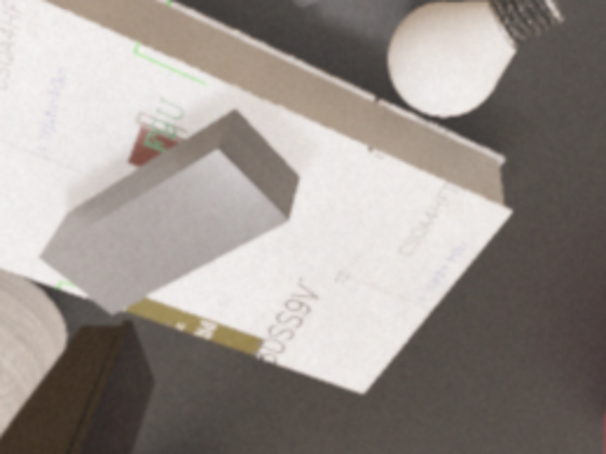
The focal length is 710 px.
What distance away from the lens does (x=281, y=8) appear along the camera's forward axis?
238 mm

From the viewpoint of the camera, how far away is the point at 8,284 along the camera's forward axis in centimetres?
33.9

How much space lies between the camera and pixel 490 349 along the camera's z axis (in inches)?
13.22

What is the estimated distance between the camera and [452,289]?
0.313 m

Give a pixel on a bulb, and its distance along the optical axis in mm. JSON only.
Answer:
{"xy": [466, 45], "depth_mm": 203}

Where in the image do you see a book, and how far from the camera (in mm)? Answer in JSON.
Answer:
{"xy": [160, 78], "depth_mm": 226}

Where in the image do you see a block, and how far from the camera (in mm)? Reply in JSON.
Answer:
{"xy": [174, 214], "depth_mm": 231}
